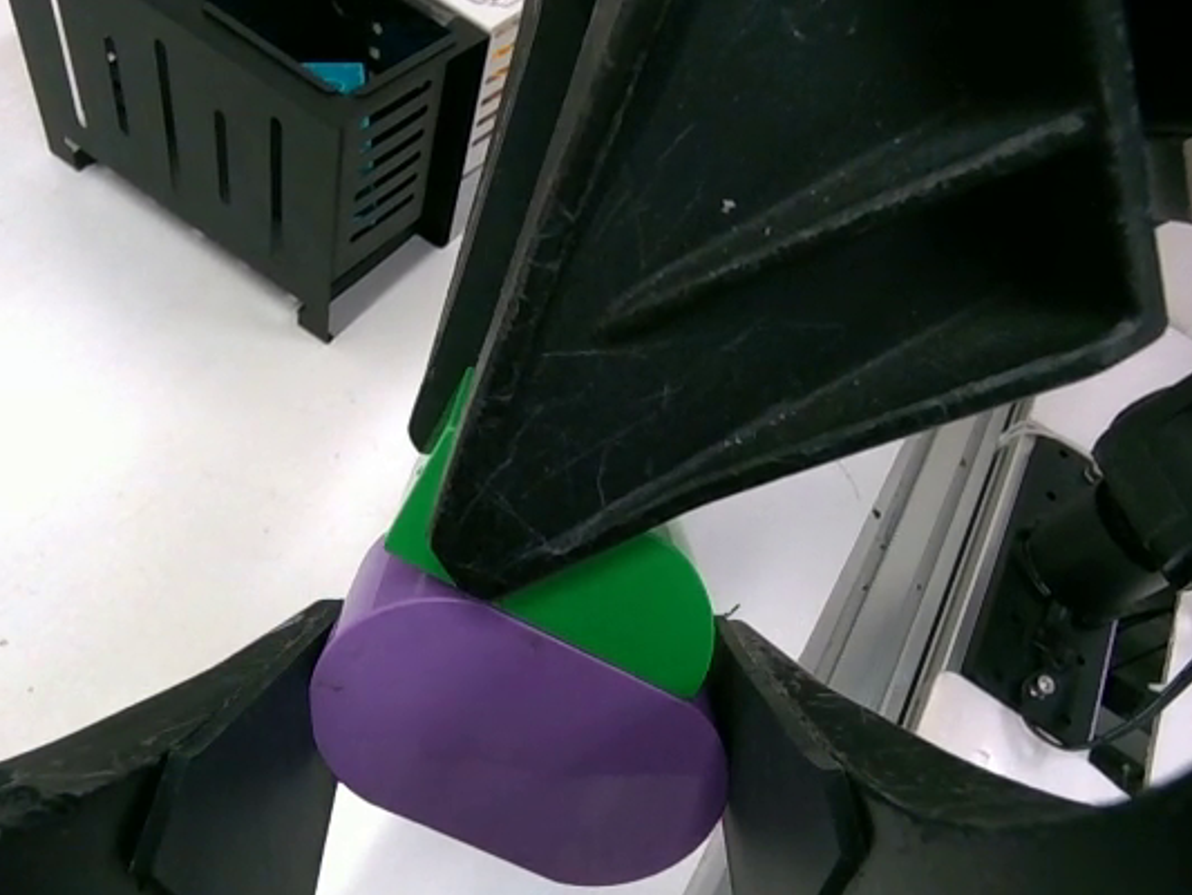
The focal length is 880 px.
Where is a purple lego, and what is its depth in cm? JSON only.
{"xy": [461, 719], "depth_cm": 12.0}
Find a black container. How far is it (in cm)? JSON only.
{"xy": [184, 90], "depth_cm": 37.4}
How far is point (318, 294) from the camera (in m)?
0.426
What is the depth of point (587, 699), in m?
0.120
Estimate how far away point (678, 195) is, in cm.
8.7
